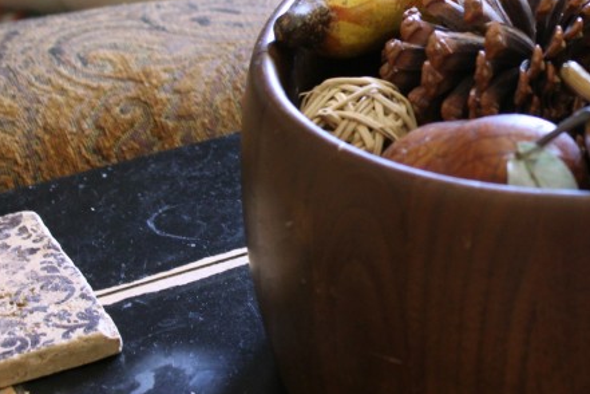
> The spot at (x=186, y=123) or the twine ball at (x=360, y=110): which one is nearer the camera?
the twine ball at (x=360, y=110)
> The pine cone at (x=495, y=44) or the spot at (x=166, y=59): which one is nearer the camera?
the pine cone at (x=495, y=44)
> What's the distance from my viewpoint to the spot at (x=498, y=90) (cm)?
around 80.7 centimetres
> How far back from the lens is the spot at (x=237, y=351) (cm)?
around 84.3 centimetres
